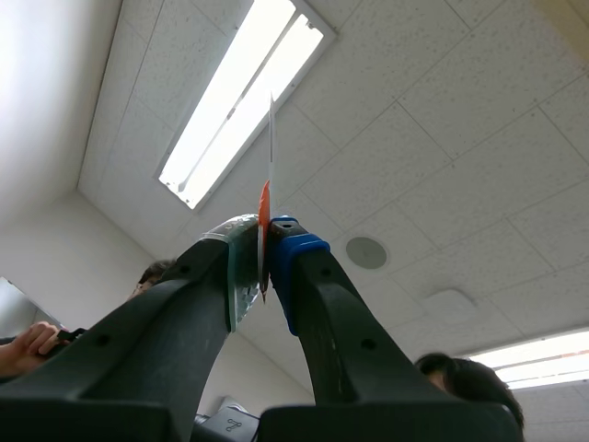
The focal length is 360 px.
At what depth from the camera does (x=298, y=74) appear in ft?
4.072

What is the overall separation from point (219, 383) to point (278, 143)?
1.717 meters

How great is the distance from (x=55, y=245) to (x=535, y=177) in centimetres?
242.6

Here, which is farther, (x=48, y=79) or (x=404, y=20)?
(x=48, y=79)

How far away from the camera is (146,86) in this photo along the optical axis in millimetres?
1551

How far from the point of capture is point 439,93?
1.114 metres

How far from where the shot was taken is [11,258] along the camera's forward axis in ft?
6.443

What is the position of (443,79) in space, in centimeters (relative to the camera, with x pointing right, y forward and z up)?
(43.4, 108.6, 42.3)

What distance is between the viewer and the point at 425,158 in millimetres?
1256

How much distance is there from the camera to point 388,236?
152.0cm

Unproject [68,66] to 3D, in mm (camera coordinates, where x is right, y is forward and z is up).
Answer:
(-922, 1414, 606)

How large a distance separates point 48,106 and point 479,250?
73.12 inches

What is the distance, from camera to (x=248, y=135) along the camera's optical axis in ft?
4.836

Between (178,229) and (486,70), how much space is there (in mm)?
1692

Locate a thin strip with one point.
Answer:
[271,157]

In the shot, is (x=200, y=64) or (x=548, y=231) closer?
(x=548, y=231)

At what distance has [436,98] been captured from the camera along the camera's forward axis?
1125mm

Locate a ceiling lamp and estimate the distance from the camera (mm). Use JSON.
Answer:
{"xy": [240, 92], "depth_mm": 1376}

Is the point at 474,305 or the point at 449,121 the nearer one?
the point at 449,121
